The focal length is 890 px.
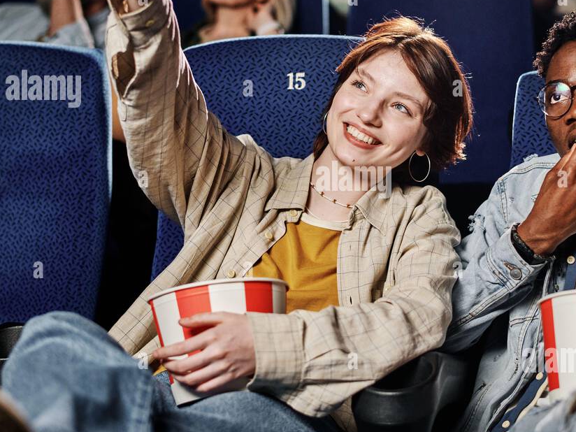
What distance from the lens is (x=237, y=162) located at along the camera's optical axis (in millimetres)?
1453

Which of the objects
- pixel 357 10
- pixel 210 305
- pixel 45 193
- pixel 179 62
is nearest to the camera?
pixel 210 305

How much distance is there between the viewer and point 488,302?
1.31m

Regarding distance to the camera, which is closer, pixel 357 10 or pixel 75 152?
pixel 75 152

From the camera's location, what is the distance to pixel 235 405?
3.76 feet

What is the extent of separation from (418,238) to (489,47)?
0.68 metres

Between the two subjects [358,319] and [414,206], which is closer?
[358,319]

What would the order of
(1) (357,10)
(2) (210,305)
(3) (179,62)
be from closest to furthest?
1. (2) (210,305)
2. (3) (179,62)
3. (1) (357,10)

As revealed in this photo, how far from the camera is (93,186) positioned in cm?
157

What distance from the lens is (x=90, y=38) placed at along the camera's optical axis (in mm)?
2327

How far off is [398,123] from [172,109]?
35 centimetres

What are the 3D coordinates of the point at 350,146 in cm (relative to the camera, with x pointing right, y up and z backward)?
(10, 11, -140)

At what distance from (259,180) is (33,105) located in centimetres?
45

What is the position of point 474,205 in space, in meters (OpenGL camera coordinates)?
(0.35, 0.02, -1.66)

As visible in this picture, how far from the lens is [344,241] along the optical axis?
53.6 inches

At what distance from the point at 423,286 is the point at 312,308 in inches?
7.1

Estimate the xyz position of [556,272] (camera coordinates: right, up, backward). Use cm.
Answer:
(42, -9, -137)

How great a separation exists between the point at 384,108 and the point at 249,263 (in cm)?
32

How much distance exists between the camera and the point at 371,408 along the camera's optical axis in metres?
1.08

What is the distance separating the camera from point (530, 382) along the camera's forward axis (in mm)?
1324

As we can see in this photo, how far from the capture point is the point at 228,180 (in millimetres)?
1451

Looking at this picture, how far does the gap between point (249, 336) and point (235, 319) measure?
0.03 m

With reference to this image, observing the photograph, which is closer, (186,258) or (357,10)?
(186,258)
